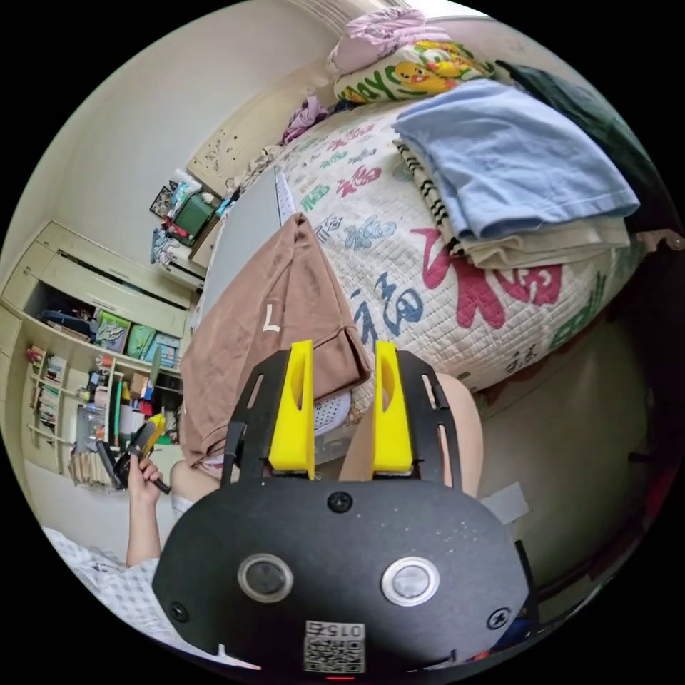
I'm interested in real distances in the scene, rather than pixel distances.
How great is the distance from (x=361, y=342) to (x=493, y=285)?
0.524 feet

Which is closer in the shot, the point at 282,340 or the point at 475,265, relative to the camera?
the point at 475,265

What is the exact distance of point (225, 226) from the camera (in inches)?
38.15

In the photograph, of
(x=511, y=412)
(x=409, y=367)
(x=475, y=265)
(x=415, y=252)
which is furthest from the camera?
(x=511, y=412)

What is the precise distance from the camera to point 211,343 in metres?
0.39

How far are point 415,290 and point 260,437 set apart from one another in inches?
8.35

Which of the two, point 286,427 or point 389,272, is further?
point 389,272

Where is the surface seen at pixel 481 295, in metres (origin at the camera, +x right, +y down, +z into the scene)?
(0.149, -0.053, 0.177)

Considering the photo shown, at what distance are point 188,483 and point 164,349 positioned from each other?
215.1cm

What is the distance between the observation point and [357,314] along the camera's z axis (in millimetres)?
254

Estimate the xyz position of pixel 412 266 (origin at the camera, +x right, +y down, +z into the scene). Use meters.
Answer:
(0.087, -0.097, 0.227)

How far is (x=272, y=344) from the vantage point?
0.28 meters

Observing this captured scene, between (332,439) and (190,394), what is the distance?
15.22 inches

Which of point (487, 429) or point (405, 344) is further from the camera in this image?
point (487, 429)

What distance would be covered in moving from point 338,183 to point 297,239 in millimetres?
191

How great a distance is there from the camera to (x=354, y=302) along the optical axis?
0.27 m

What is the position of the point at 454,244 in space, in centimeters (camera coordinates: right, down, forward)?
(13.0, -11.6, 19.1)

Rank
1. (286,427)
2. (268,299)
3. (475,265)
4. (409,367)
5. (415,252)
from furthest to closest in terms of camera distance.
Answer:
(268,299) → (415,252) → (475,265) → (409,367) → (286,427)

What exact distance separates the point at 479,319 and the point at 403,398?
166mm

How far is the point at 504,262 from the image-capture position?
6.32 inches

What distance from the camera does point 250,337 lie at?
1.018ft

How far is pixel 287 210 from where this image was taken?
47.9 centimetres

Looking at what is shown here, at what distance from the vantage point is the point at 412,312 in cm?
21.0
